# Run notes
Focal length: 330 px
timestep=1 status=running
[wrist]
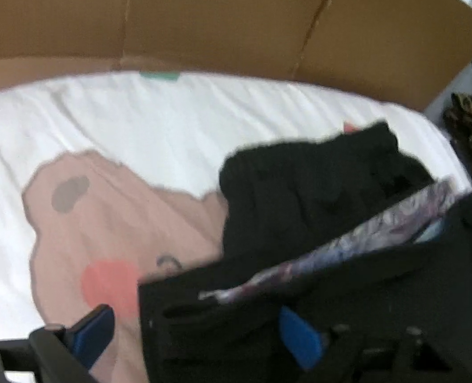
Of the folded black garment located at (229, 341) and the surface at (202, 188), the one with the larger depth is the surface at (202, 188).
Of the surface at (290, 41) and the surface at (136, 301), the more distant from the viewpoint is the surface at (290, 41).
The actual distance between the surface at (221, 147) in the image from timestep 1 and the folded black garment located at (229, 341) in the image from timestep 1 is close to 16.9 cm.
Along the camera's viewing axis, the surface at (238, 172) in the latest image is 21.9 cm out.
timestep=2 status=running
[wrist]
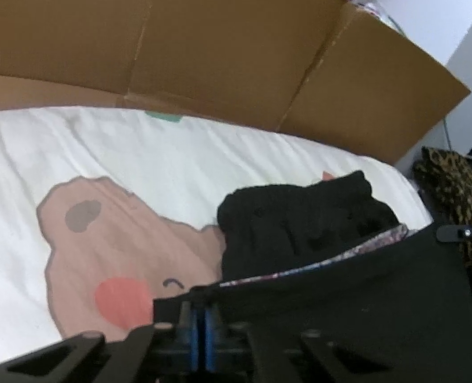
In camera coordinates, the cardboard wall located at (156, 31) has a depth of 36.6 cm.
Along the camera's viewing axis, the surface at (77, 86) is 38.6 cm out.
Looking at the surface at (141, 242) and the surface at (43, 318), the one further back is the surface at (141, 242).
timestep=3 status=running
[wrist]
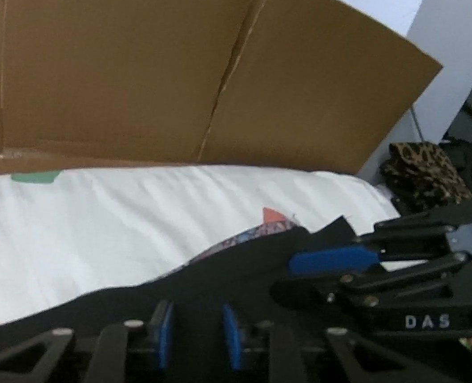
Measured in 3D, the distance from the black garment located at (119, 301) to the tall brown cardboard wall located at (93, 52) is 23.3 cm.
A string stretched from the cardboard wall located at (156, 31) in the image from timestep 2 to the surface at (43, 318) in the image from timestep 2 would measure 34.5 cm.
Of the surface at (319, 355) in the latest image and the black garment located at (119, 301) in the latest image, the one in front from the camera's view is the surface at (319, 355) in the latest image.
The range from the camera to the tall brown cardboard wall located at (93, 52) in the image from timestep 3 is 26.4 cm.
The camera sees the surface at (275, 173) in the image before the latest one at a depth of 36.4 cm.
